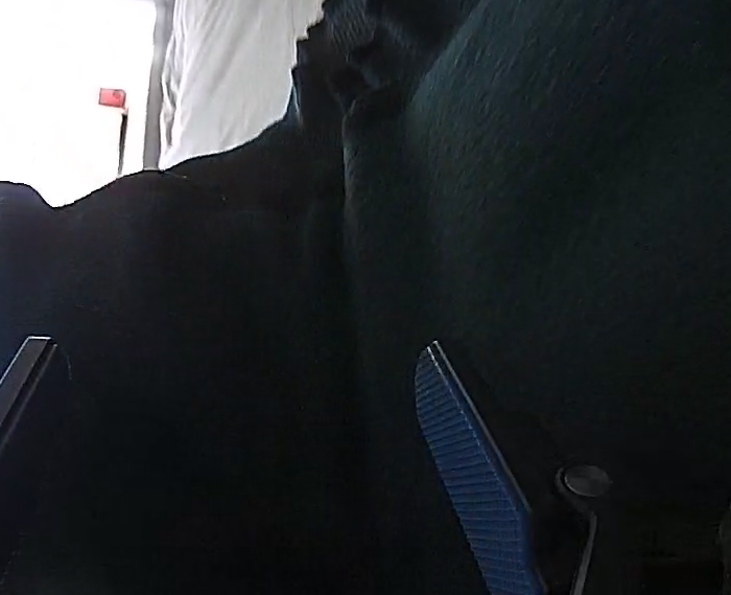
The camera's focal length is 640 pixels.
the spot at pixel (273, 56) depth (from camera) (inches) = 16.2
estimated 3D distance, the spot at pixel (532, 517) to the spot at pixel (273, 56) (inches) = 15.4
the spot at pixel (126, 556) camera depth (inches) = 5.8
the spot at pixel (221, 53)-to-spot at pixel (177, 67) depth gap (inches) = 10.6
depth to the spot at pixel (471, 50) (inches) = 6.7
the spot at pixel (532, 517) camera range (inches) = 3.1
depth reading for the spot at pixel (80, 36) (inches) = 76.2
